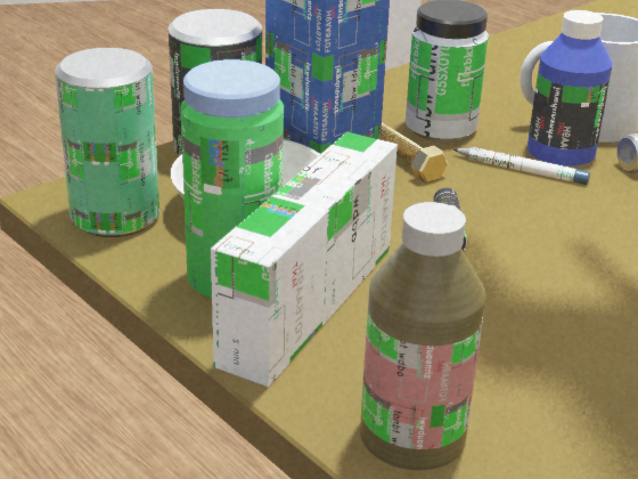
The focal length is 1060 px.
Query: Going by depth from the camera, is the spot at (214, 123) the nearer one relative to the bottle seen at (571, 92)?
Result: Yes
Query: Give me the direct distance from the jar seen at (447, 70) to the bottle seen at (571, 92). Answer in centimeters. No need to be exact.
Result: 10cm
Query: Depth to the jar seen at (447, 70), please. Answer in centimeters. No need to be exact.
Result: 87cm
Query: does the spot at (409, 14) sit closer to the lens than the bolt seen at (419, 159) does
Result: No
